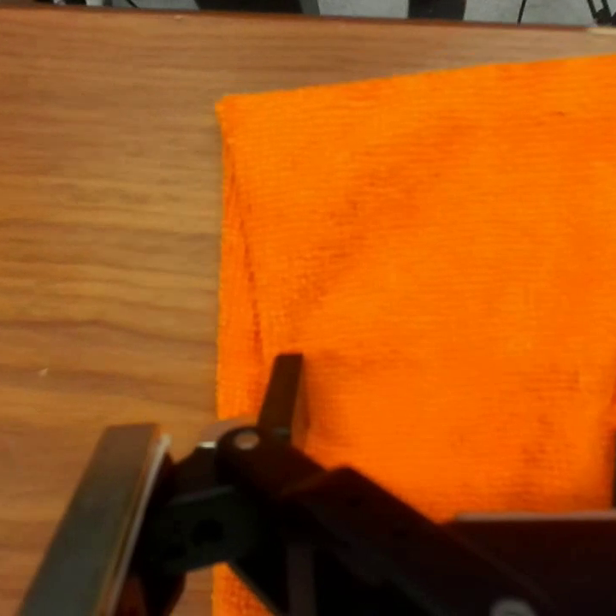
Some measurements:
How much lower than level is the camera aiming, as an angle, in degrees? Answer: 81°
